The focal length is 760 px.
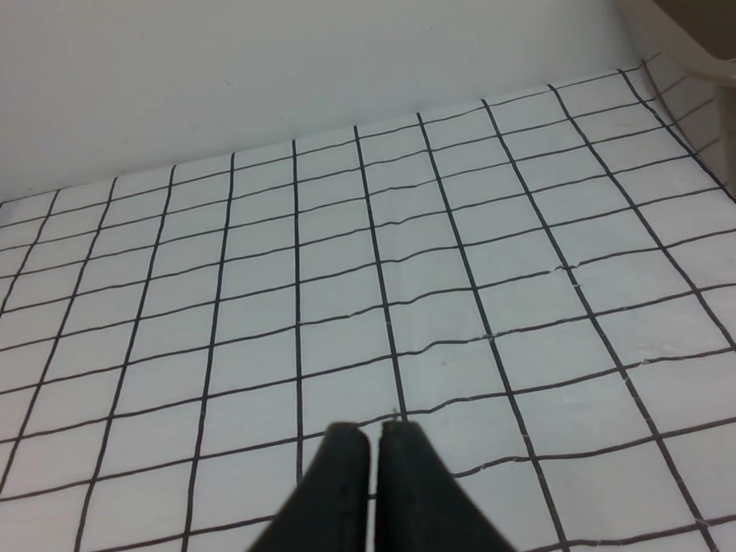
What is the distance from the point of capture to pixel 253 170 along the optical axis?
21.62 inches

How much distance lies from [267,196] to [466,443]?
26.1cm

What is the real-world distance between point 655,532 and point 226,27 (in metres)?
0.417

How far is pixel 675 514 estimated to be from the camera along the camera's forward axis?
26.7cm

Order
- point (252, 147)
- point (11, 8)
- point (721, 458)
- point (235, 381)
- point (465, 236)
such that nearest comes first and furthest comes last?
point (721, 458) < point (235, 381) < point (465, 236) < point (11, 8) < point (252, 147)

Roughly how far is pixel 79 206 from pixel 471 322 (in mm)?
331

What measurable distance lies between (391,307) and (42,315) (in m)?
0.216

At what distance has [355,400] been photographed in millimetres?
343

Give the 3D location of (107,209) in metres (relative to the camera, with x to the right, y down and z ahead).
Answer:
(-0.187, -0.047, 0.548)

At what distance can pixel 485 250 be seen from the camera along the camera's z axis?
41.4cm

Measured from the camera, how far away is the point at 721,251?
1.222 feet

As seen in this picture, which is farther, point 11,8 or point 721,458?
point 11,8

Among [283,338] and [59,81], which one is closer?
[283,338]

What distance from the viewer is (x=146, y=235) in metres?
0.507

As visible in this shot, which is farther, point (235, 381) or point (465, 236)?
point (465, 236)

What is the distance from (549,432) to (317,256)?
187 mm

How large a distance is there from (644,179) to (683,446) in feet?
0.633

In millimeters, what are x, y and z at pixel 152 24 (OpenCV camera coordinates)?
(-146, -171, 522)

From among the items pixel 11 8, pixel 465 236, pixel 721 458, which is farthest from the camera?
pixel 11 8

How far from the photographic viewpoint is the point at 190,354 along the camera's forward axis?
0.396 metres

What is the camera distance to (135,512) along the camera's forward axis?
0.318m

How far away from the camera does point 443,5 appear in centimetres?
52.6

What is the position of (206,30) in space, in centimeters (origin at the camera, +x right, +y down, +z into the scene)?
(-11.1, -16.8, 52.7)
